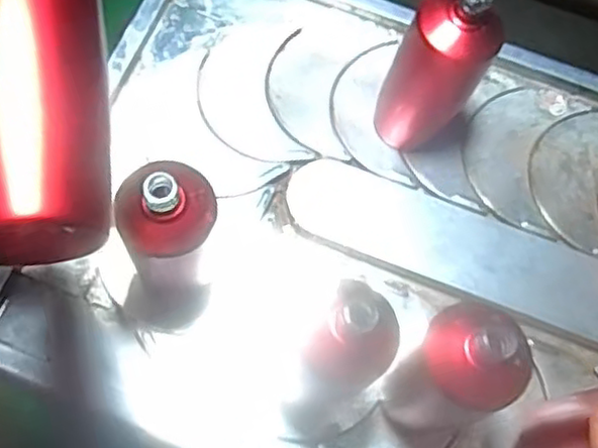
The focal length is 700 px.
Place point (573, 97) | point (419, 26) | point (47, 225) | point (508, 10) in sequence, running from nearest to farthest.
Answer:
point (47, 225) → point (419, 26) → point (573, 97) → point (508, 10)

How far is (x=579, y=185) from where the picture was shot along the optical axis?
764 millimetres

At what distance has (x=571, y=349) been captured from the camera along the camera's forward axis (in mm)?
698

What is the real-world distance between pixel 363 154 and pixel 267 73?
0.14 m

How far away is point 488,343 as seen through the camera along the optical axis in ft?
1.59

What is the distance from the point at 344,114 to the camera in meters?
0.77

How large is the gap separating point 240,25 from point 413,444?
49.0cm

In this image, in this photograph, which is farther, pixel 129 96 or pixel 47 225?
pixel 129 96

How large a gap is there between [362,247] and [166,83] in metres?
0.28

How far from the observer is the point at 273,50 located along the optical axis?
785 millimetres

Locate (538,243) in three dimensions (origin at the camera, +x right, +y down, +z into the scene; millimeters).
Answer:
(244, 20, 725)

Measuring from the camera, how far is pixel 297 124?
0.76 m

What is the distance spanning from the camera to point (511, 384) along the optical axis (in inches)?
19.50

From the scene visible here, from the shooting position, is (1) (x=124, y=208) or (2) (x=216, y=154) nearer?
(1) (x=124, y=208)

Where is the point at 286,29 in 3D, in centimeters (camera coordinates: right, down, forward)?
(-1.5, -22.2, 79.5)

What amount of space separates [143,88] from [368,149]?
0.26 metres

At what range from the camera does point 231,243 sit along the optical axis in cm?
71.5

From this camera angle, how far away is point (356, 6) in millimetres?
823

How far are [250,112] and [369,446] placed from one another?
36.4 centimetres

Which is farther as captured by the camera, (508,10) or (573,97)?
(508,10)

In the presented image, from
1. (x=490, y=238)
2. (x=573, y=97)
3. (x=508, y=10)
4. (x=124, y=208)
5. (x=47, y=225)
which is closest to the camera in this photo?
(x=47, y=225)

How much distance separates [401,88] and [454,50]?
0.08m

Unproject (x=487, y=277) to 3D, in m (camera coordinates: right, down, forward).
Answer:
(0.183, 0.053, 0.690)
